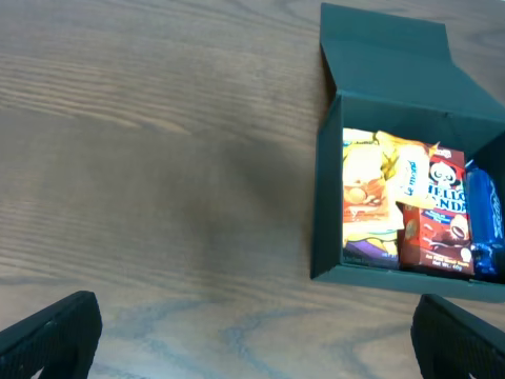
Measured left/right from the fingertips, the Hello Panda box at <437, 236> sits 0.180 metres to the right.
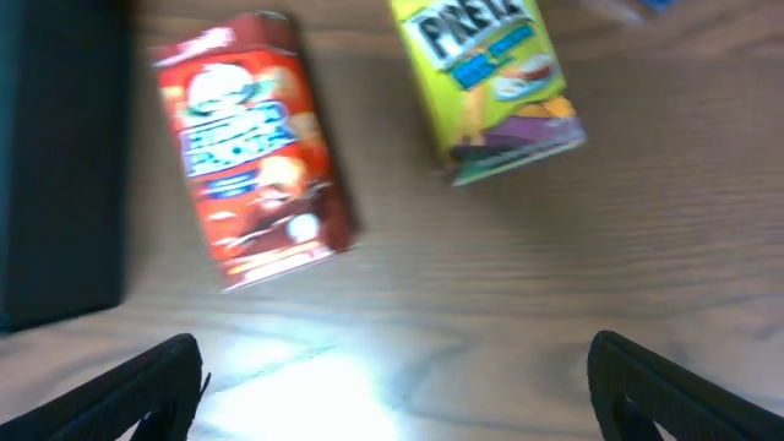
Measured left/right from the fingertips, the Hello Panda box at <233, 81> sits 0.083 metres to the left.
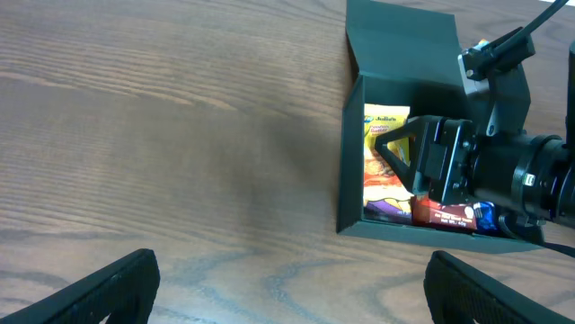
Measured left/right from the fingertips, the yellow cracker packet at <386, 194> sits 0.113 metres to the right.
